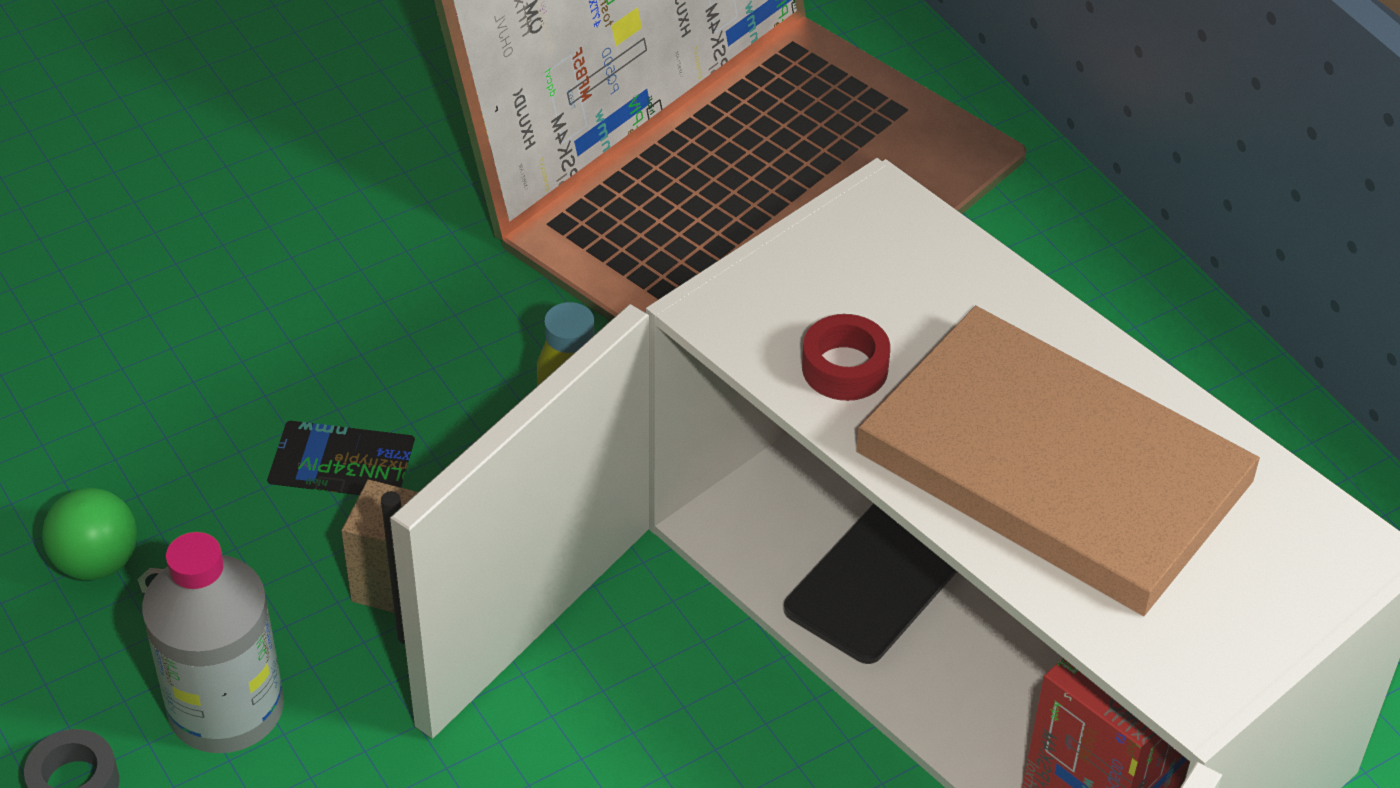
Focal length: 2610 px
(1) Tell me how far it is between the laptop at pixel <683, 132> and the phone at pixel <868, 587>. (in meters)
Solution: 0.43 m
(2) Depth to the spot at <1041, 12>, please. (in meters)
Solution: 1.86 m
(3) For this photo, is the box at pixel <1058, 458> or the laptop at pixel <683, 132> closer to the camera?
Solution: the box
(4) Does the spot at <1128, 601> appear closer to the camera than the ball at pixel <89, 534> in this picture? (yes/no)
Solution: yes
